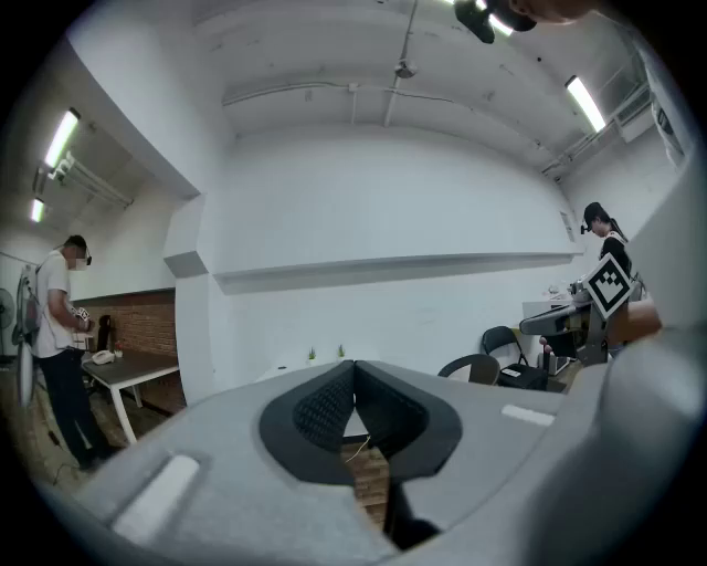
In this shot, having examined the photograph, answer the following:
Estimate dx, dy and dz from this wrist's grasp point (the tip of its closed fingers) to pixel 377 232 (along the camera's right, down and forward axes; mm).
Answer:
(173, -425, 1130)

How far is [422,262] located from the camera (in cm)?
140.6

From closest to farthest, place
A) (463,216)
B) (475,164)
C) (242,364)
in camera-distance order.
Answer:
1. (242,364)
2. (463,216)
3. (475,164)

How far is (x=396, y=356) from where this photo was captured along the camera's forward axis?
1.256 metres

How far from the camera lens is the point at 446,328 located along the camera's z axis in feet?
4.347

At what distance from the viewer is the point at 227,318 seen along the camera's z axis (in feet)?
3.937

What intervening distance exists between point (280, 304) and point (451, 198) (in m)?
1.795

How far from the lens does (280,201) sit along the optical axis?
1.240 m

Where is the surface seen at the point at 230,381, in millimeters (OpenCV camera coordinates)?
(-1020, 836, 1070)

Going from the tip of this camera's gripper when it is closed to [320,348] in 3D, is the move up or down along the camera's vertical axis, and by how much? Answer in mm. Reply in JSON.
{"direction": "down", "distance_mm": 471}

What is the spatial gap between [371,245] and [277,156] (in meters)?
1.312

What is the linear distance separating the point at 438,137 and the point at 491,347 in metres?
2.388

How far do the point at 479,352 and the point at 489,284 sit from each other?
68.5 cm

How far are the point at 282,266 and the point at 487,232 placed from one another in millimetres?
1863

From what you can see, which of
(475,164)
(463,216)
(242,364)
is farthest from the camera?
(475,164)

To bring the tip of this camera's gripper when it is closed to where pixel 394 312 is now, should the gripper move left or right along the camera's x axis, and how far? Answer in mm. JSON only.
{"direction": "right", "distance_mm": 326}

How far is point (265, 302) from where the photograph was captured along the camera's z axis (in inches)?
49.48

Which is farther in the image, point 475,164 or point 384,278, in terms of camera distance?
point 475,164

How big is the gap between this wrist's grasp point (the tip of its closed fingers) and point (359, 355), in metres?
1.244

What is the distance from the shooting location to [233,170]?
1.280 metres

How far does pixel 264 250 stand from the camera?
1163 millimetres

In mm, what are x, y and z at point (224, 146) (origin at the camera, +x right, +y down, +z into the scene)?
(-1367, -1433, 1208)

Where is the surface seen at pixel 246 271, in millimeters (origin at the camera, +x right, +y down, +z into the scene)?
(-824, -76, 1160)

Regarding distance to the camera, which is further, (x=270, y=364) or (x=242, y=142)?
(x=242, y=142)

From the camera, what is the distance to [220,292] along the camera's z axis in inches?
46.29

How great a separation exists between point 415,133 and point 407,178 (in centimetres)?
83.7

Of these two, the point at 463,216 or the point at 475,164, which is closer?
the point at 463,216
